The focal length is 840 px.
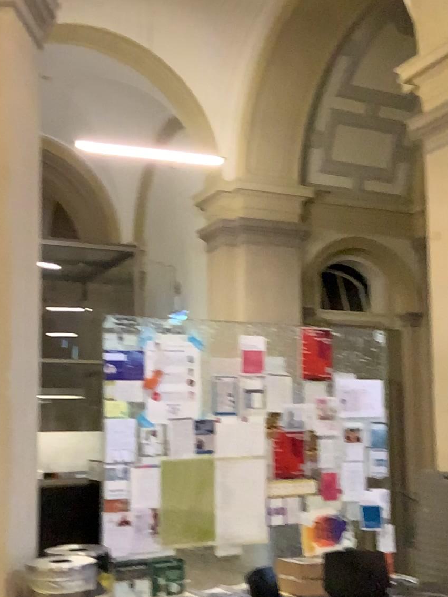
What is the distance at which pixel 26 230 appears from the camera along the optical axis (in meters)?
4.91

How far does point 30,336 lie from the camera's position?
4.90 m

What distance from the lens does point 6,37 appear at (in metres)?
4.86

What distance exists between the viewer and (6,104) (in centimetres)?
481

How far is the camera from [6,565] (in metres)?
4.49
